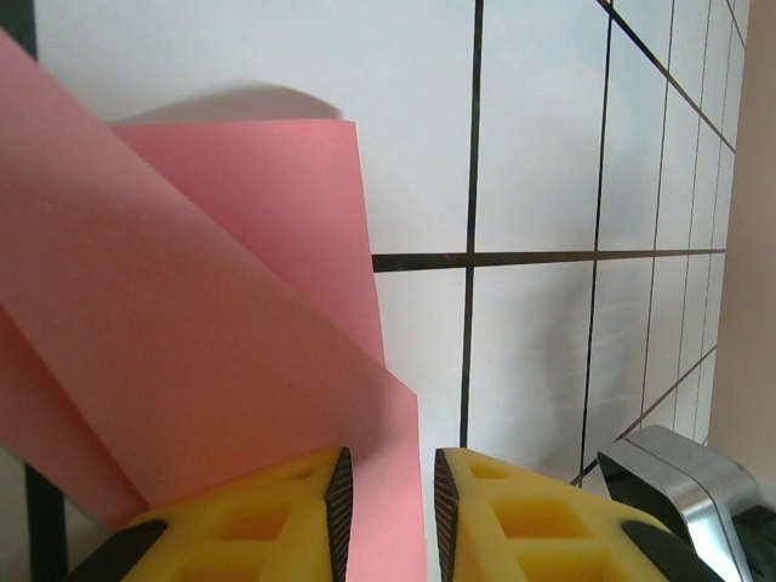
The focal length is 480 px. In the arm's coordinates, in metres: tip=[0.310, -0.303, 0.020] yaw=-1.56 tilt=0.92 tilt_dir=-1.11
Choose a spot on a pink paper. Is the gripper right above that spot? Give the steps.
Pink paper: at (152, 315)
Where the gripper would land: (356, 454)
Gap right in the image ≈ -0.041 m
Gap up in the image ≈ 0.034 m
Image right, in the arm's axes = (cos(yaw), sin(yaw)) = (cos(-1.56), sin(-1.56)) = (0.011, -1.000)
Image up, in the arm's axes = (-sin(yaw), cos(yaw)) = (1.000, 0.011)
Move = gap right * image right + gap up * image up = -0.041 * (0.011, -1.000) + 0.034 * (1.000, 0.011) = (0.034, 0.041) m
Target = tip + move = (0.310, -0.303) + (0.034, 0.041) = (0.344, -0.262) m
Length of the move = sqrt(0.034^2 + 0.041^2) = 0.053 m
Lined up (within 0.02 m)? 0.053 >= 0.02, so no
